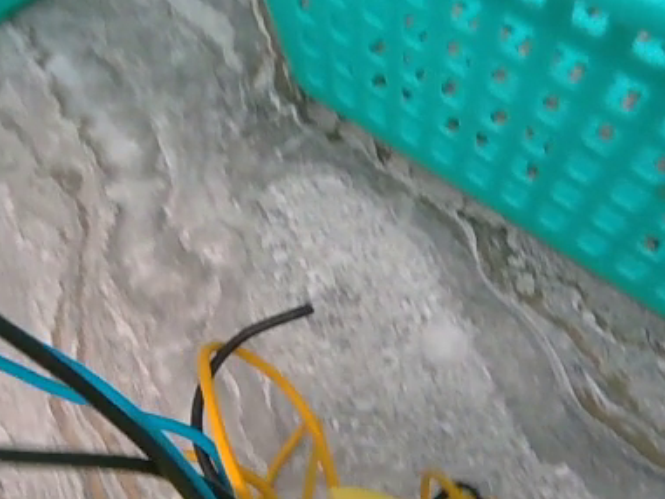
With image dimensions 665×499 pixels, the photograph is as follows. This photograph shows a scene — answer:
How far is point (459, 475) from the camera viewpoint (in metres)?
0.156

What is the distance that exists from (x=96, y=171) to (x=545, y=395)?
5.28 inches

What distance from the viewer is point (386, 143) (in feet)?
0.673

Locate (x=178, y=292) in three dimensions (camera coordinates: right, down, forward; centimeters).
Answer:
(-4.0, 1.1, 17.4)

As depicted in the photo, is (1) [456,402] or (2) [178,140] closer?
(1) [456,402]

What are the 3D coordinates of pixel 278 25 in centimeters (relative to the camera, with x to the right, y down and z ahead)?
(-1.5, -6.0, 18.2)

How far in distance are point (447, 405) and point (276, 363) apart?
0.042 m

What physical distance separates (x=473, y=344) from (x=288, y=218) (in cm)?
5.9

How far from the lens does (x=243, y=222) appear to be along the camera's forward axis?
18.7 cm

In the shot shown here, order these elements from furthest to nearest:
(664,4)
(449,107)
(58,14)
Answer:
(58,14) > (449,107) > (664,4)

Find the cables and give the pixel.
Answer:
(222,435)

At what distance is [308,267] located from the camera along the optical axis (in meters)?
0.181

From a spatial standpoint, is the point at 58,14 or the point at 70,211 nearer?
the point at 70,211

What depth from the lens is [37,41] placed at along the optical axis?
0.216 meters

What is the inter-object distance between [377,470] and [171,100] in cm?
12.5

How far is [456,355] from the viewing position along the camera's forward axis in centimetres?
17.2

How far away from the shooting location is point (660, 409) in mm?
169

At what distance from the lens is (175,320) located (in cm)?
17.0
